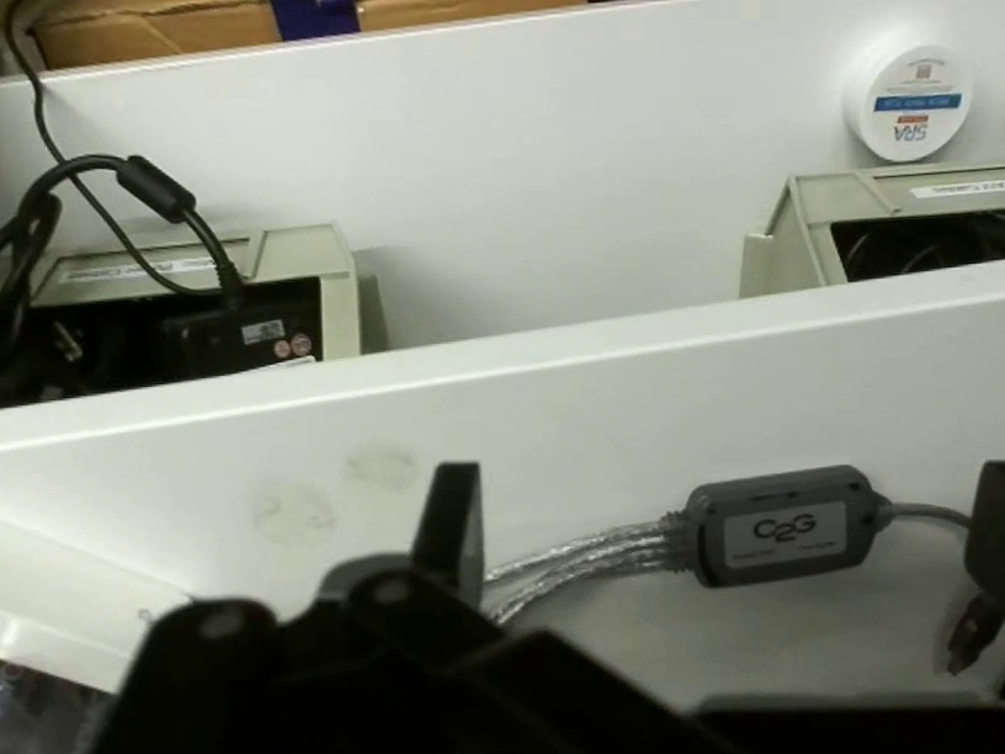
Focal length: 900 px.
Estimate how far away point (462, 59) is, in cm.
51.5
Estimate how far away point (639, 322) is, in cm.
23.7
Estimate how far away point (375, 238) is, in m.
0.564
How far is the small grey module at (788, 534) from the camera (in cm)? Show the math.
Actual span ≈ 3.6 cm
Endpoints: (725, 544), (848, 525)
Span in pixels = √((848 − 725)² + (544 − 525)²) = 124 px
Depth = focal length × actual span / span in pixels = 900 × 3.6 / 124 = 26.1 cm
